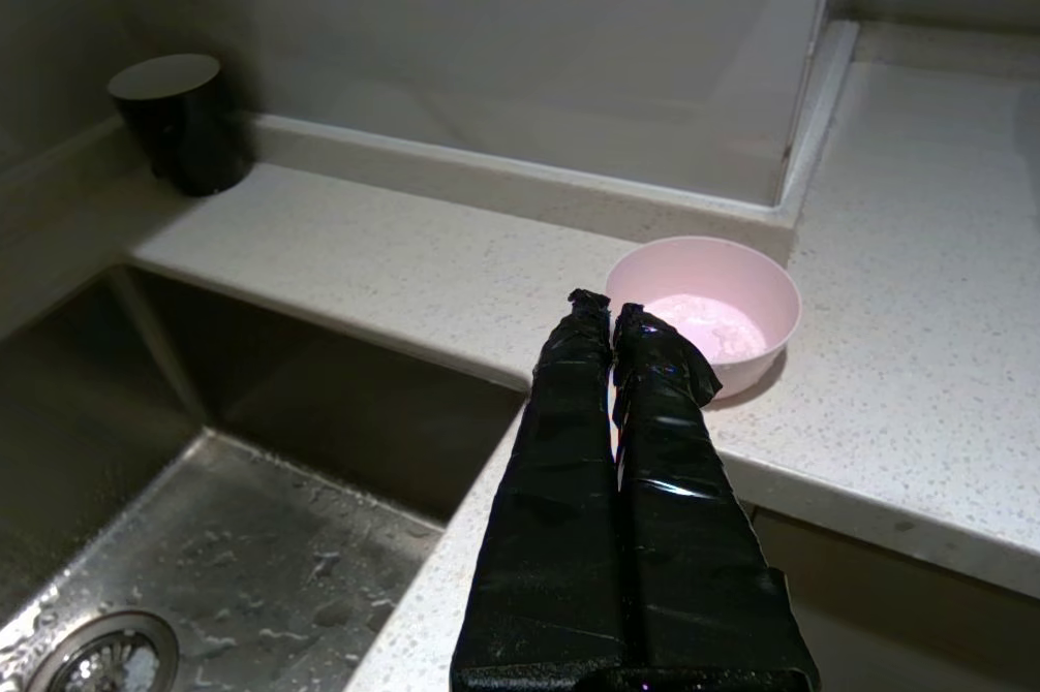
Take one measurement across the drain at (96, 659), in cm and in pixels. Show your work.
Actual size: about 11.0 cm
Opposite edges: (46, 658), (176, 662)
Size in pixels = sqrt((176 - 46)^2 + (662 - 658)^2) = 130 px
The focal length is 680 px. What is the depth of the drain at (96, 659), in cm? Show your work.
Depth = focal length * actual size / size in pixels = 680 * 11.0 / 130 = 57.5 cm
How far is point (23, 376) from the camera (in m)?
0.52
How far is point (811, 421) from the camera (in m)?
0.42
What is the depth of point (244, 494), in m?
0.64
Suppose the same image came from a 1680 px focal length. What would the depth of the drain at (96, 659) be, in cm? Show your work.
Depth = focal length * actual size / size in pixels = 1680 * 11.0 / 130 = 142.2 cm
